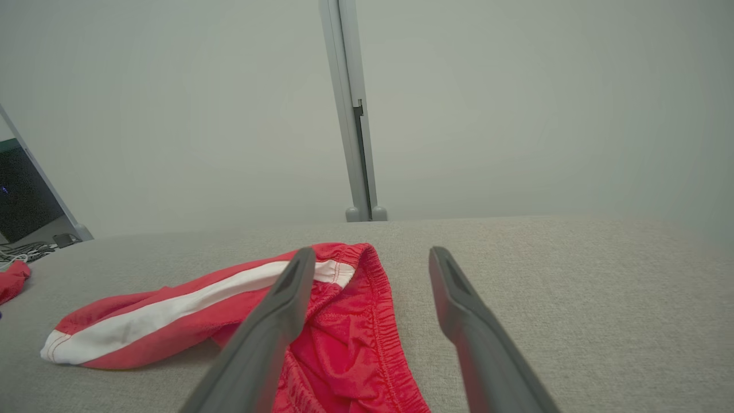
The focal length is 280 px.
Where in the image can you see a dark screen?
[23, 201]

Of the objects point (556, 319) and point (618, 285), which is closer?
point (556, 319)

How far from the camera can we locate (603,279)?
26.6cm

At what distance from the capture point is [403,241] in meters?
0.367

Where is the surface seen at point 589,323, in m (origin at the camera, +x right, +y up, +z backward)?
(0.182, -0.077, -0.225)

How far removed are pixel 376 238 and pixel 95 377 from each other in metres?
0.309

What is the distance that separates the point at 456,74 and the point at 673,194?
579 millimetres

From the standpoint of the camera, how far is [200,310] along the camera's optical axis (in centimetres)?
21.0

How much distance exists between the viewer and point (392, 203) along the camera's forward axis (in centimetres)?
75.1

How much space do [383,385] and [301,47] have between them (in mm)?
657

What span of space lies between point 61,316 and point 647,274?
0.631 metres

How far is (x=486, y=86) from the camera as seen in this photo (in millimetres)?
579

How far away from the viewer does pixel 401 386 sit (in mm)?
174

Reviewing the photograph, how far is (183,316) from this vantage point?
20.9 cm

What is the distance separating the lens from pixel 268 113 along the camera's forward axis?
2.214 ft

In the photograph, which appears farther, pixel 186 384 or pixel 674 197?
pixel 674 197

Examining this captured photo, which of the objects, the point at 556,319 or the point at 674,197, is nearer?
the point at 556,319

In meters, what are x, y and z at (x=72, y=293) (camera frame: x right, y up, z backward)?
(-0.378, -0.084, -0.349)
